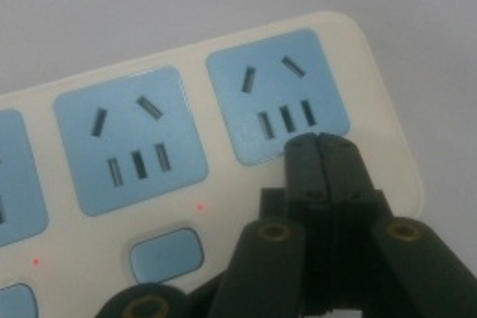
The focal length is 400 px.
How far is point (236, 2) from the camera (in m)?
0.15
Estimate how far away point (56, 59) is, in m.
0.14
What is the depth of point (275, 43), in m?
0.12
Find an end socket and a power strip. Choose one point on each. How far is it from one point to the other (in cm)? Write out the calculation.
End socket: pixel (279, 96), depth ≈ 11.3 cm
Power strip: pixel (140, 162), depth ≈ 10.5 cm
Offset in the image plane ≈ 4.1 cm
Depth offset = 11.3 − 10.5 = 0.8 cm
Total distance = √(offset in the image plane² + depth offset²) = √(4.1² + 0.8²) = 4.2 cm
